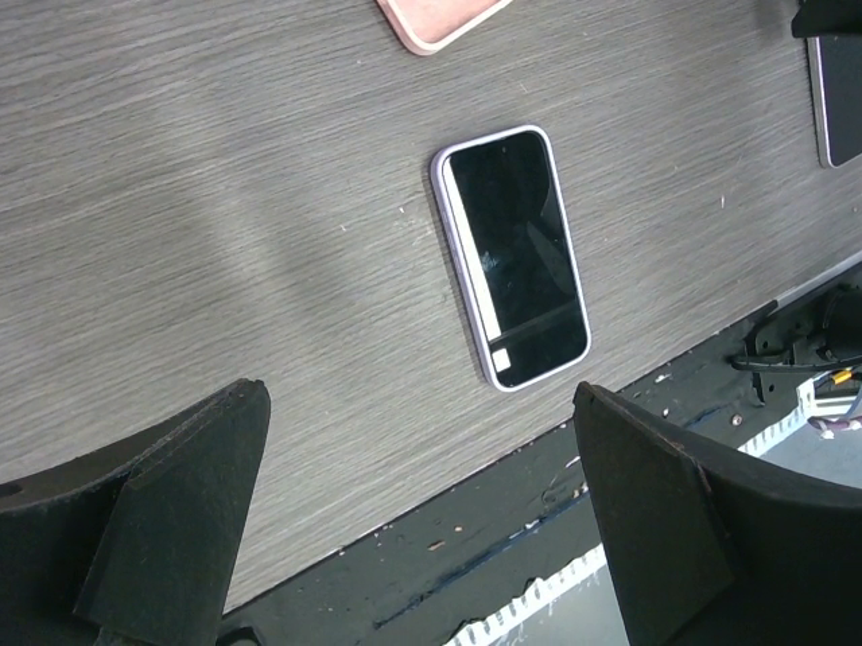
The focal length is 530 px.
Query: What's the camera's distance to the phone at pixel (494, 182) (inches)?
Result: 11.9 inches
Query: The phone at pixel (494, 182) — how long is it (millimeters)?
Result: 149 millimeters
